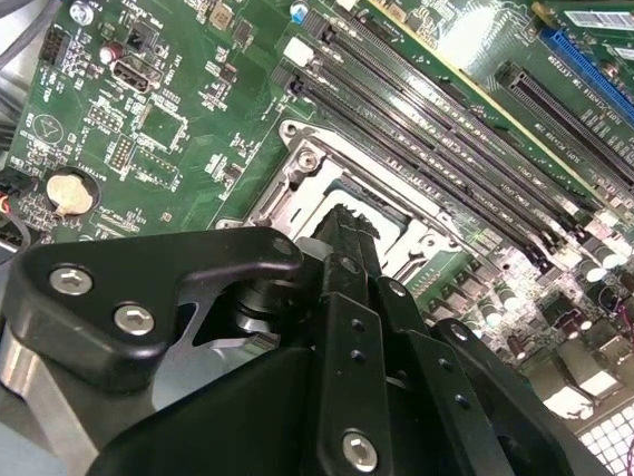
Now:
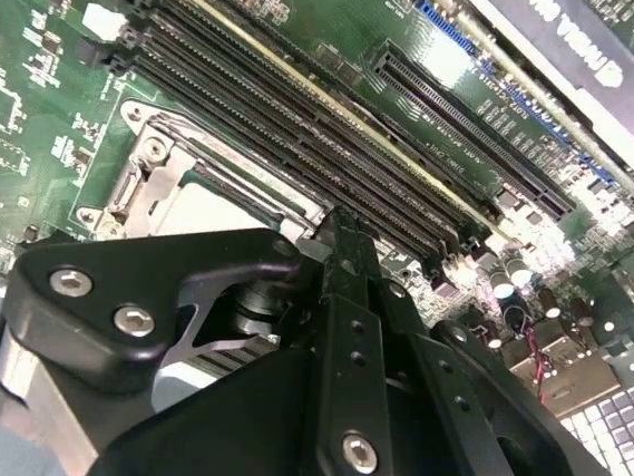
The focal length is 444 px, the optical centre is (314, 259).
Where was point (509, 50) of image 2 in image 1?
moved
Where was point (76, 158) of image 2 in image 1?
[226, 174]
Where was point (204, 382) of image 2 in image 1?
hidden
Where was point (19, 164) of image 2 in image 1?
[171, 181]
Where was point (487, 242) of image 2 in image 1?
[587, 229]
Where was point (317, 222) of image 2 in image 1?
[437, 221]
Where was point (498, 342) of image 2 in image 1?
[589, 324]
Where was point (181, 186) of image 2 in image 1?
[325, 194]
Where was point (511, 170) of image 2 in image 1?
[611, 164]
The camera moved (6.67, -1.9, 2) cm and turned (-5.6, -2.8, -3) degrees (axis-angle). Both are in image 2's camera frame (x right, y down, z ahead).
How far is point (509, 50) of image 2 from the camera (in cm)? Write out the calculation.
In image 1: it moved, so can't triangulate
Estimated depth ≈ 7.6 cm
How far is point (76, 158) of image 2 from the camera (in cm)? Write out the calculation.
In image 1: (226, 174)
Lens distortion: small
Without the rotation = (226, 174) rotated by (5.6, 2.8, 3) degrees = (252, 125)
Parallax in x = 252 − 76 = 176 px
Pixels from centre = 252 − 314 = -62 px
Depth = (focal length × move right − pixels from centre × move ahead) / parallax = (444 × 6.67 − (-62) × 2) / 176 = (2961.48 − (-124)) / 176 = 3085.48 / 176 = 17.5 cm
